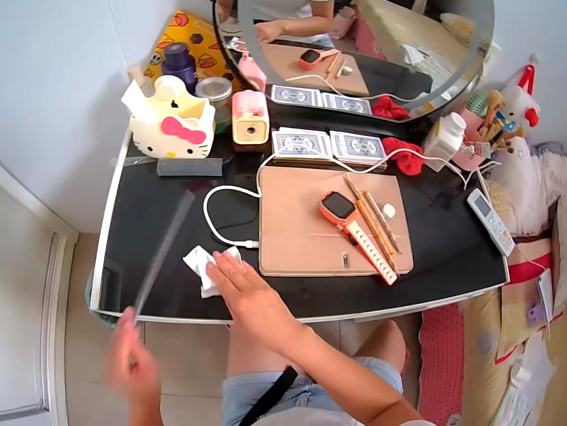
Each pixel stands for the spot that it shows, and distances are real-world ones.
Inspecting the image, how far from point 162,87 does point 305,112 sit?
26.2cm

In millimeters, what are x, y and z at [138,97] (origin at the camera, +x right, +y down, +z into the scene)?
(-212, -178, 341)

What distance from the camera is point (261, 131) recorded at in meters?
0.396

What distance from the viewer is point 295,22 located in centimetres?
62.4

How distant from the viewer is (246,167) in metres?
0.474

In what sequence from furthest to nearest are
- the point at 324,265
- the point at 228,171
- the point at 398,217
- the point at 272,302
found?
the point at 228,171
the point at 398,217
the point at 324,265
the point at 272,302

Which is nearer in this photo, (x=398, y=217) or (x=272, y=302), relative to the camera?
(x=272, y=302)

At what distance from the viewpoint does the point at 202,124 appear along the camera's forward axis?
35.9 centimetres

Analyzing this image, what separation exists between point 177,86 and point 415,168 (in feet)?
1.447

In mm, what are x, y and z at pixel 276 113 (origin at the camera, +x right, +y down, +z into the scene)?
(-9, -181, 472)

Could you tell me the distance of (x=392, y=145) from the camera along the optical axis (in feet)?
1.593

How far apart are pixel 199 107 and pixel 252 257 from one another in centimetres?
23.8

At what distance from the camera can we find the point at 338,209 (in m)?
0.385

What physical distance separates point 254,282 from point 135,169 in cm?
28.9

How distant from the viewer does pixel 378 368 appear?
0.521m

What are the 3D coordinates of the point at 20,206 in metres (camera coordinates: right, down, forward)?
(-1.031, -0.031, 0.694)

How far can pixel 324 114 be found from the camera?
0.492m

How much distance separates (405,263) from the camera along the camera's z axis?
391 millimetres

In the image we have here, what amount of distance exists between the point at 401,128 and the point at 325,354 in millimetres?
452

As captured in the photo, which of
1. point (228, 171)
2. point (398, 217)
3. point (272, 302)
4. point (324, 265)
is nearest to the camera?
point (272, 302)

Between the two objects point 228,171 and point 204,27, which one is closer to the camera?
point 204,27

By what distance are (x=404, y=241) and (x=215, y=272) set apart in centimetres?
29.8
